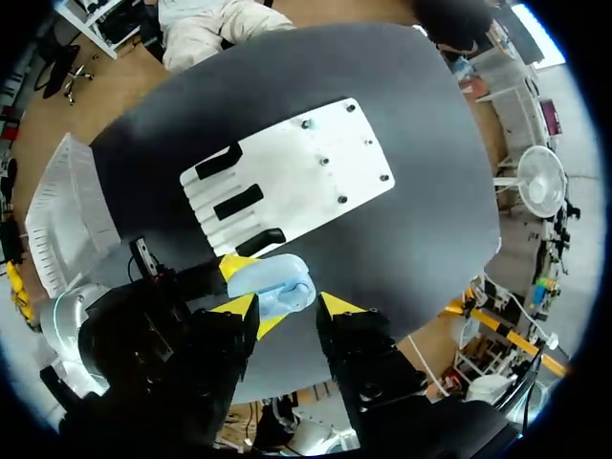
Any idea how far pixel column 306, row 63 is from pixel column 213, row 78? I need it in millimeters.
156 mm

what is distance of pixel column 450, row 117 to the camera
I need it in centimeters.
30.5 cm

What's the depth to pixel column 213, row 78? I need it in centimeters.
24.9 cm

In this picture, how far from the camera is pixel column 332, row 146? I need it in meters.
0.278 m

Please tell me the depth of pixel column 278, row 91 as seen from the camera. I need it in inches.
10.4 in

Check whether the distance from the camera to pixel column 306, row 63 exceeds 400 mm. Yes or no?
no

